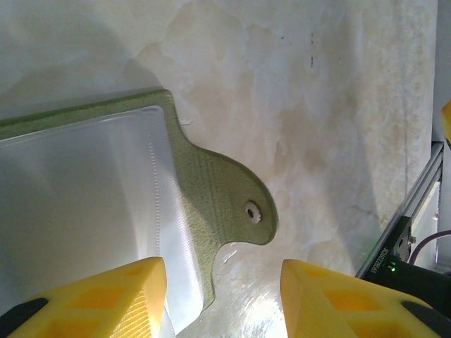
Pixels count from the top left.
the single metal snap stud located at [253, 212] vertical displacement from fingertip boresight, wrist camera (cm):
up 0.7
the single metal snap stud located at [253, 212] camera distance (cm):
11.3
sideways offset of the single metal snap stud located at [253, 212] from fingertips (cm):
right 1.2
